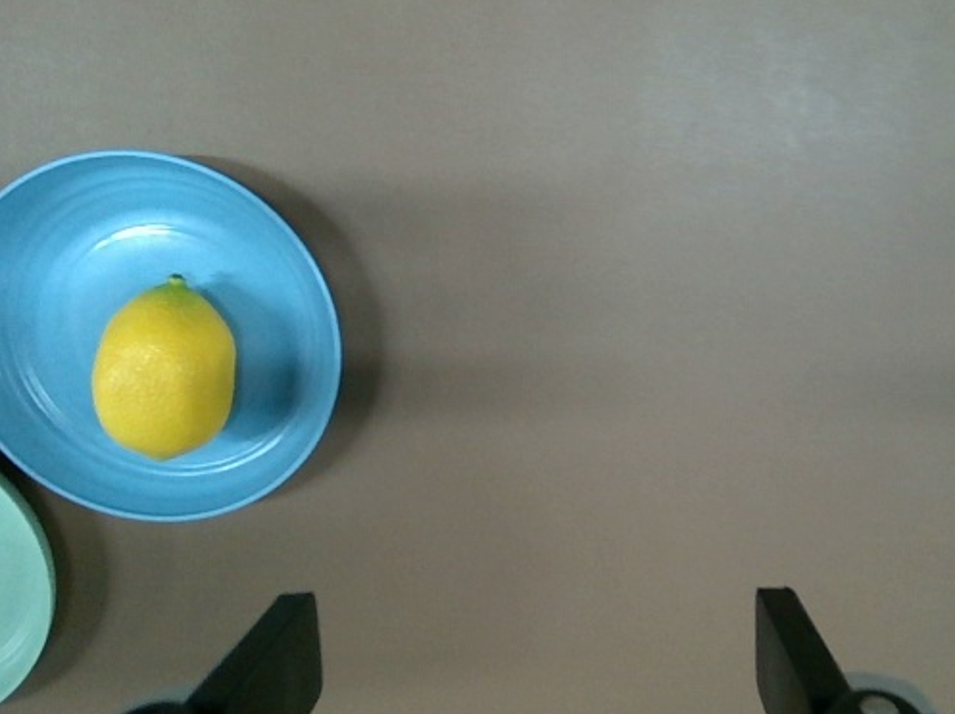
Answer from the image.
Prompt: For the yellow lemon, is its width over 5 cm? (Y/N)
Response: Y

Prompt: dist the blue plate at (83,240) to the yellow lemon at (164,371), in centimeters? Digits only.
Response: 9.7

